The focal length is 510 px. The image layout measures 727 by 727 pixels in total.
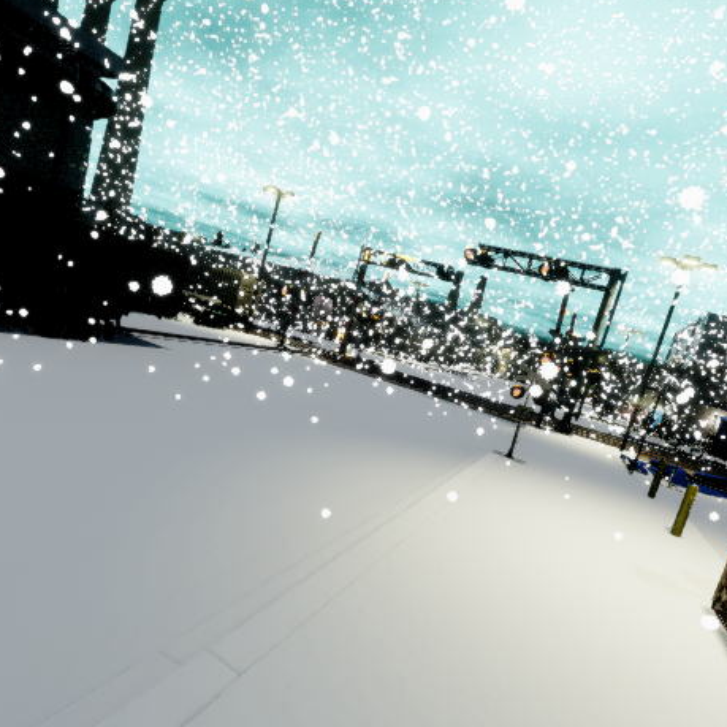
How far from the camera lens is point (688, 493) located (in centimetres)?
1092

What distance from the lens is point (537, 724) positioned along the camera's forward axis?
369 cm

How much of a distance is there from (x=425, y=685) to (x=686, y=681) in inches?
121

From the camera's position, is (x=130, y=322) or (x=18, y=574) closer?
(x=18, y=574)

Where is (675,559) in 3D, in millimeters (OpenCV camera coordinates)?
(5734, 3653, 9146)

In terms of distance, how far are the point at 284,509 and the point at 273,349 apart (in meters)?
24.4

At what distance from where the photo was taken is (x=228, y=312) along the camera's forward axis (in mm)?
37272

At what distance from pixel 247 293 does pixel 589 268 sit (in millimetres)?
23088

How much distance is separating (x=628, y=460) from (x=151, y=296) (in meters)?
20.6

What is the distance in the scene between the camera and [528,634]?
5.00 m

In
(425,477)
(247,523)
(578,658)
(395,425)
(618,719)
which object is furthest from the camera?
(395,425)

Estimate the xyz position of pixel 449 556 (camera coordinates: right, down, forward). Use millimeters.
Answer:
(1112, 2545, 6448)

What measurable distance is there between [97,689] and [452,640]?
2.93 meters

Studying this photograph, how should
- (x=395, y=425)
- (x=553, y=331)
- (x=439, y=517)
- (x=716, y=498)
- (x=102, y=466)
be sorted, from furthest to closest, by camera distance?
(x=553, y=331)
(x=716, y=498)
(x=395, y=425)
(x=439, y=517)
(x=102, y=466)

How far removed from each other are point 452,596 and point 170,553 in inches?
120

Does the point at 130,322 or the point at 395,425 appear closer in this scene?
the point at 395,425

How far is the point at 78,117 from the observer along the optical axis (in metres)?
21.6

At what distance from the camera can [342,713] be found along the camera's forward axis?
10.7 feet

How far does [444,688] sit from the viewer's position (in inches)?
151

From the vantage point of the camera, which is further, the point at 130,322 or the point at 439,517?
the point at 130,322

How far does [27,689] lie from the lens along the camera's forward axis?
10.2ft

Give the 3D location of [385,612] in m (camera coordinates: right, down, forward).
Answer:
(0.21, 2.40, 4.69)

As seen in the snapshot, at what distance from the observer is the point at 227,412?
1215cm
